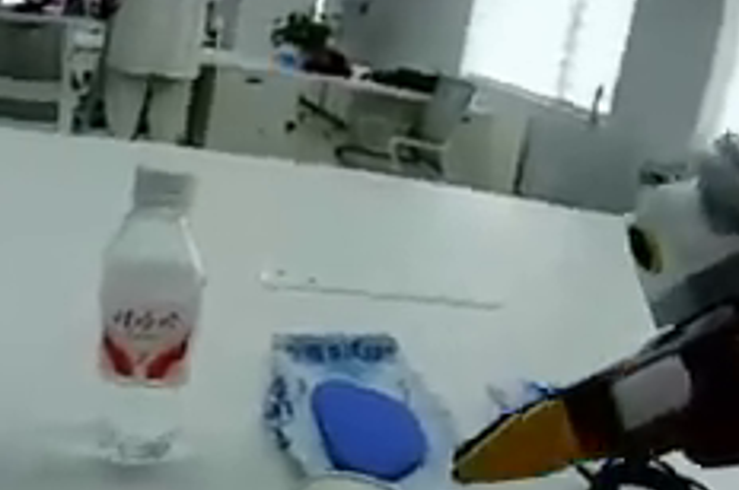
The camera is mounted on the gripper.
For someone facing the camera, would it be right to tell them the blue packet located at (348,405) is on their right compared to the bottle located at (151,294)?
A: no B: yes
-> A
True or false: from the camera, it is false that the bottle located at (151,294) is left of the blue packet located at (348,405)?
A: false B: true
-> A
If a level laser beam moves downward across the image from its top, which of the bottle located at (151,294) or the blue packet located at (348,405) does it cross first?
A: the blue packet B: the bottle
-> B
